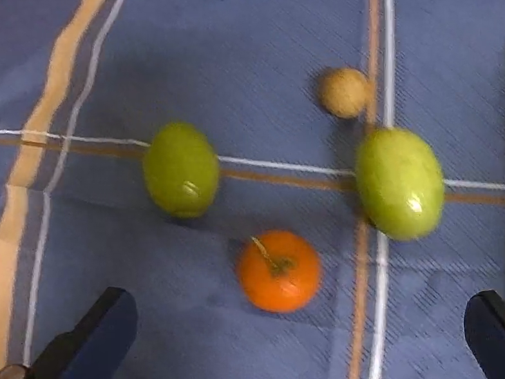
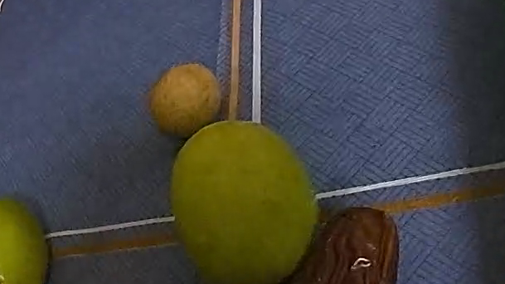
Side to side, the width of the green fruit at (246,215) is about 38 mm.
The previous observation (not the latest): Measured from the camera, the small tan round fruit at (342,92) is 197 mm away.
